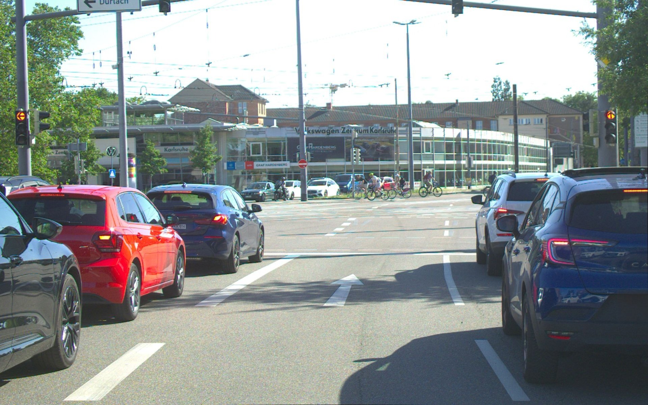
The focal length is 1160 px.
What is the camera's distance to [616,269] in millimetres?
7847

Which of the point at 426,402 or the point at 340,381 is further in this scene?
the point at 340,381

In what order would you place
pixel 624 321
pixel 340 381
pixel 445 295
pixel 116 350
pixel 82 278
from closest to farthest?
pixel 624 321
pixel 340 381
pixel 82 278
pixel 116 350
pixel 445 295

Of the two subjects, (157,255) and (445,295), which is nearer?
(157,255)

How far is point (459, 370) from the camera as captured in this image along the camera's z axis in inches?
364

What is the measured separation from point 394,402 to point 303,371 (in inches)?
51.6

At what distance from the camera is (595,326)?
7.71m

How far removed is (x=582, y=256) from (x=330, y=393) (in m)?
2.02

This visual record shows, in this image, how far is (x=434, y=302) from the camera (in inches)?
568

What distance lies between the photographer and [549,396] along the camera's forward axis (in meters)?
8.20

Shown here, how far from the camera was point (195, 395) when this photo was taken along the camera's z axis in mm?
8192

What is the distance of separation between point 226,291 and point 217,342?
487 cm

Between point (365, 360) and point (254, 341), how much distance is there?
1462mm

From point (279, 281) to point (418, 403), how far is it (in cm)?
929

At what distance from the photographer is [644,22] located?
2001 centimetres

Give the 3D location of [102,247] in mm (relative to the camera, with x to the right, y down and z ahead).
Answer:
(-2180, 480, 11462)

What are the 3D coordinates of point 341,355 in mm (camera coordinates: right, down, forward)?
(171, 1363, 10097)

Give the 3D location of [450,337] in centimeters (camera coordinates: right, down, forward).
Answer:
(124, 133, 1112)

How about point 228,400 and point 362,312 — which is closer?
point 228,400

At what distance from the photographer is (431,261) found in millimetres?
21785

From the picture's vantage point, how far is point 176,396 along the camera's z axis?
26.7 ft

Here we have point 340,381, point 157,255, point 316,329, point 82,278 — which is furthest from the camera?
point 157,255

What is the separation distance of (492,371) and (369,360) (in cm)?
111
